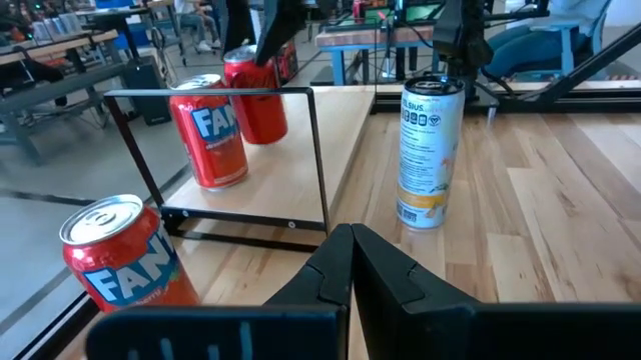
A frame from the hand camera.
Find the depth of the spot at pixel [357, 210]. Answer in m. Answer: 0.40
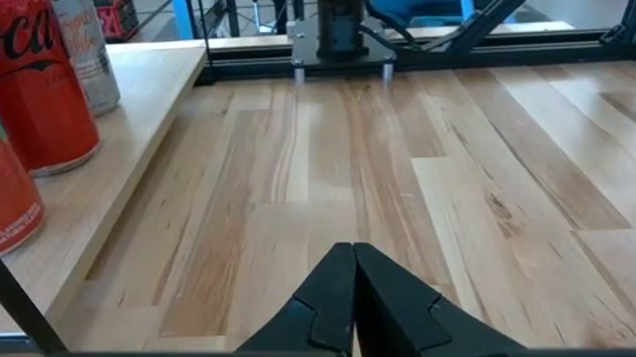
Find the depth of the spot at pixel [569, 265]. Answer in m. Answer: 0.27
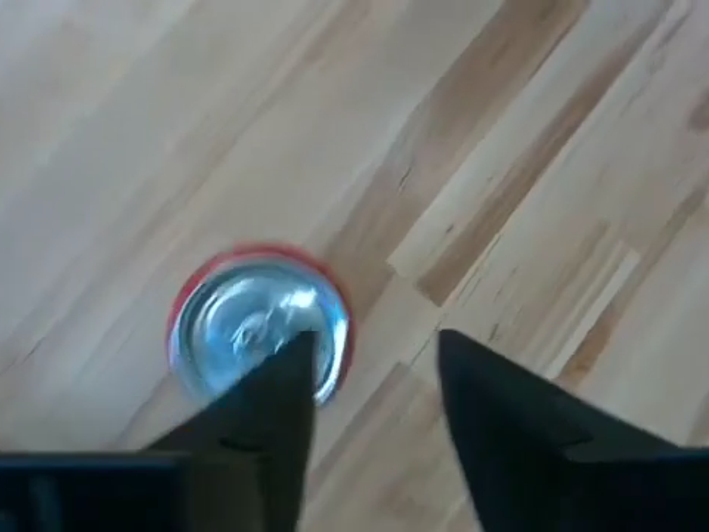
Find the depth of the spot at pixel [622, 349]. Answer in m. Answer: 0.32
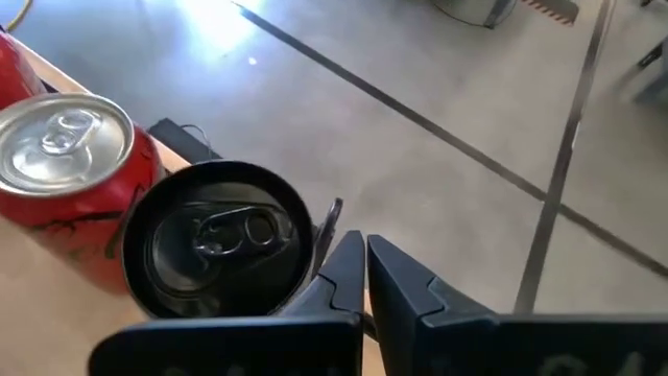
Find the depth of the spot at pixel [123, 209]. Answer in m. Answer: 0.15
